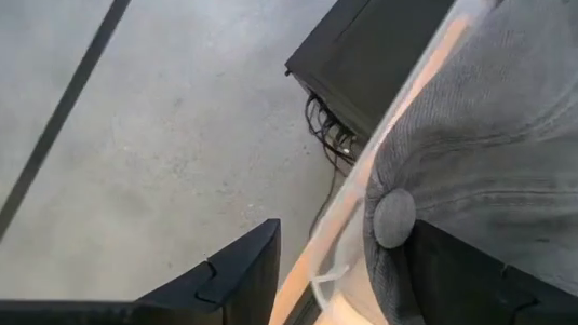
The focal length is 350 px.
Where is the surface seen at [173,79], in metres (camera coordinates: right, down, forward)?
(-0.397, -0.286, 1.245)

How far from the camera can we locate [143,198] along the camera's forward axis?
1210 millimetres

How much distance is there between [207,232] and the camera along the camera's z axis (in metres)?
1.124

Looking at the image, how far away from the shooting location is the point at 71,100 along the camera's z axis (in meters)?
1.361

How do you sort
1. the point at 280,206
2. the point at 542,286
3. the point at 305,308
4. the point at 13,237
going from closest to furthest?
the point at 542,286 → the point at 305,308 → the point at 280,206 → the point at 13,237

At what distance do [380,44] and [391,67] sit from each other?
0.048m

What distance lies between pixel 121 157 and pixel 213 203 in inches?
15.59

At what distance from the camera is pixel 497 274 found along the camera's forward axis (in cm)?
6.6

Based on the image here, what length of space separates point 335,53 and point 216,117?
24.20 inches

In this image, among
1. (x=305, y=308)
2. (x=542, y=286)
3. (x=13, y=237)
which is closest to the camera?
(x=542, y=286)

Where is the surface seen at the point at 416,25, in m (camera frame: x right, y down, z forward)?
(0.229, -0.246, 0.621)

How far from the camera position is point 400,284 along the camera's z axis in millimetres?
99

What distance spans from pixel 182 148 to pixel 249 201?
0.988 feet

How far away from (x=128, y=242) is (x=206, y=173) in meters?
0.366

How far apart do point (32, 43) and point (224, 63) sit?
0.849 metres

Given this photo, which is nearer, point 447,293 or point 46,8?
point 447,293

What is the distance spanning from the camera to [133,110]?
1.274m

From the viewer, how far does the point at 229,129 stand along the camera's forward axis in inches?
45.46

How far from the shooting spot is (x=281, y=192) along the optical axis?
42.22 inches

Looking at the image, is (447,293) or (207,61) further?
(207,61)

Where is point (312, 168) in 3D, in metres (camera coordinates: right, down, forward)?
(0.073, 0.020, 1.056)

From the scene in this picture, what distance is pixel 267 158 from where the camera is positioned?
110.3 cm

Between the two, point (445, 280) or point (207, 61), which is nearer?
point (445, 280)
